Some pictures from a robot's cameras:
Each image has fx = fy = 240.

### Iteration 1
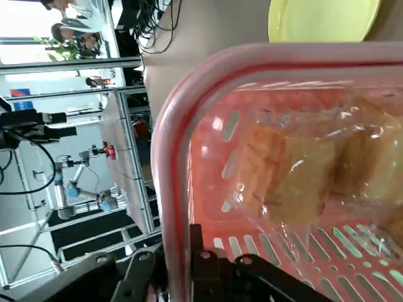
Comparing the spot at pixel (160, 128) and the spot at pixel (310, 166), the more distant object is the spot at pixel (310, 166).
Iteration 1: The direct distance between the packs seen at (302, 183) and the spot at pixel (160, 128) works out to 21 cm.
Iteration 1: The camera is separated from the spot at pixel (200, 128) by 23 cm.

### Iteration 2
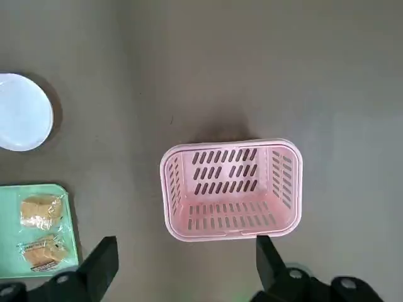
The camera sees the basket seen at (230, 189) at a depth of 63 cm.
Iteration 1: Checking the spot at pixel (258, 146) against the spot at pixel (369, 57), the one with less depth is the spot at pixel (369, 57).

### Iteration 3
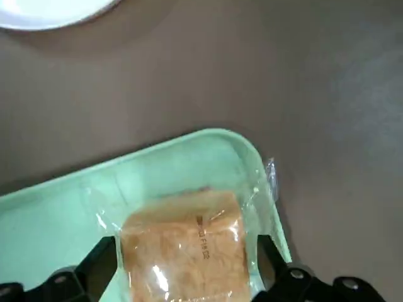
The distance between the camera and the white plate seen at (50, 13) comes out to 16 cm.
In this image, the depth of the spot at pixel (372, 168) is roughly 18 cm.
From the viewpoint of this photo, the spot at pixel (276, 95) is 17 cm away.

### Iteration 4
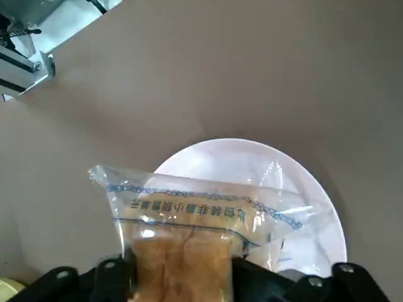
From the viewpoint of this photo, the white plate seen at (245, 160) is 21 cm away.
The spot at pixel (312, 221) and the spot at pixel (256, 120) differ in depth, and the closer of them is the spot at pixel (312, 221).
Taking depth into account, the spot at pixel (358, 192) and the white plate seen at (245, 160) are 9 cm apart.
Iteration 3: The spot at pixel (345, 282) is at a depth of 9 cm.
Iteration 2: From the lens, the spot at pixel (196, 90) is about 58 cm away.
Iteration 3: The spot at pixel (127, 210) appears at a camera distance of 18 cm.
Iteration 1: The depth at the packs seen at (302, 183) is 26 cm.
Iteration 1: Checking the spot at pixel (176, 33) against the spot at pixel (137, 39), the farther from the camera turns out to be the spot at pixel (137, 39).
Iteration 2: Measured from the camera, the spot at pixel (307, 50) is 56 cm away.
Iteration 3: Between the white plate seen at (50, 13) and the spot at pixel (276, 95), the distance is 16 cm.
